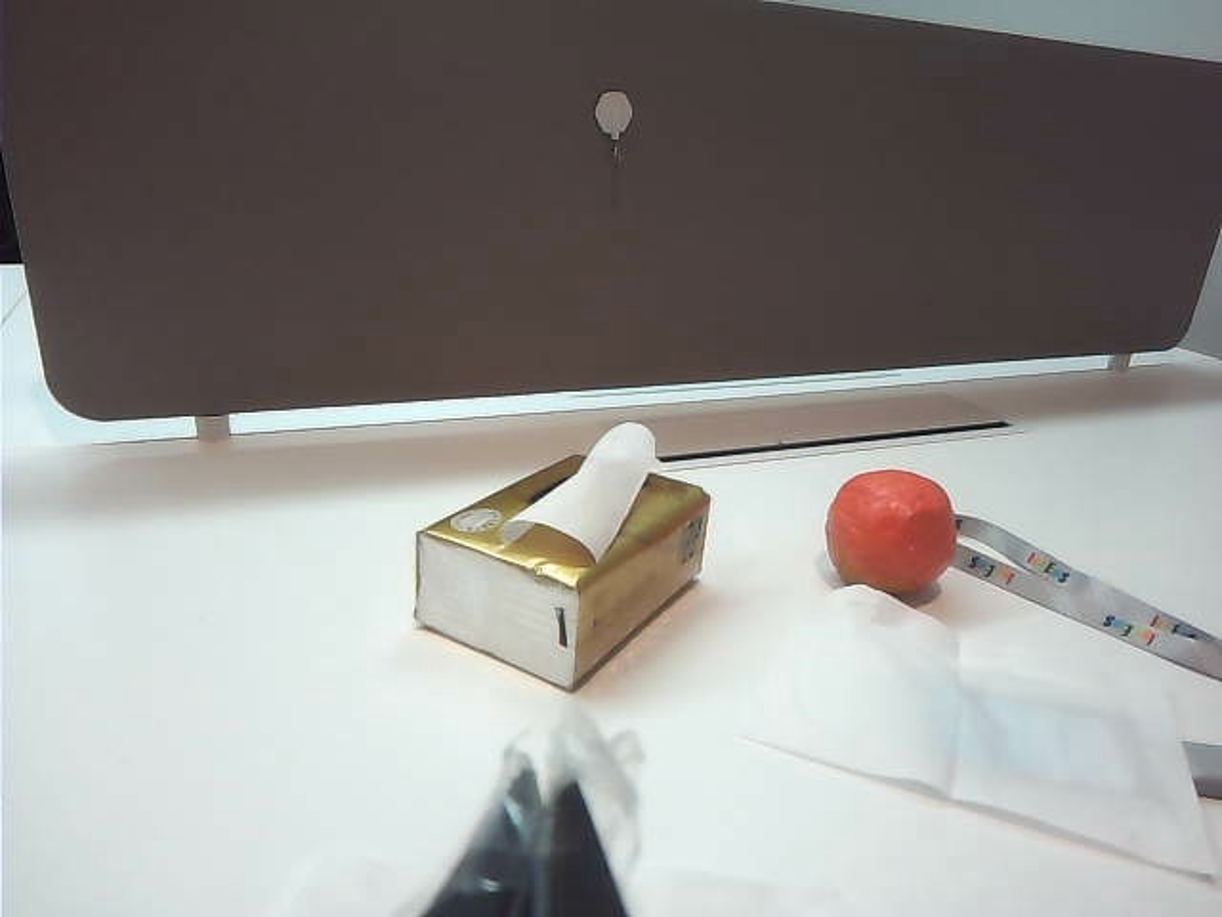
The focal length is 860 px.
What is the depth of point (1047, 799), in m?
0.36
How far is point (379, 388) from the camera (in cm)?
68.6
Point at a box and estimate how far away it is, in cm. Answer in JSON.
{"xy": [531, 602], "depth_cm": 39.4}
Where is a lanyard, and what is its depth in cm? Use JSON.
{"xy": [1045, 581], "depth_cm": 52.7}
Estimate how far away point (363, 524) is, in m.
0.55
